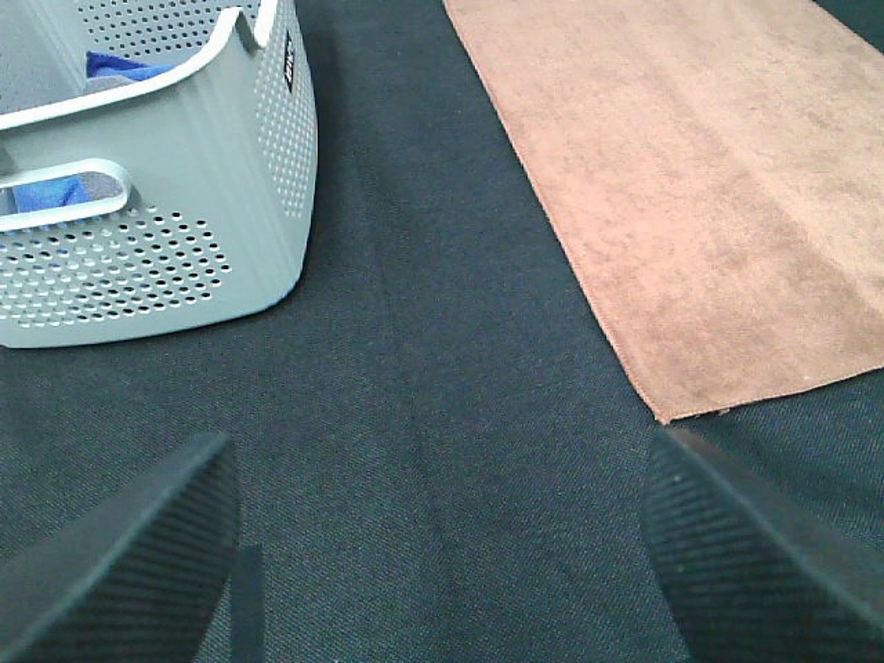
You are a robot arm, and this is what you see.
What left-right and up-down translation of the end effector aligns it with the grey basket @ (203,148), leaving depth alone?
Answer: 0.122 meters left, 0.019 meters up
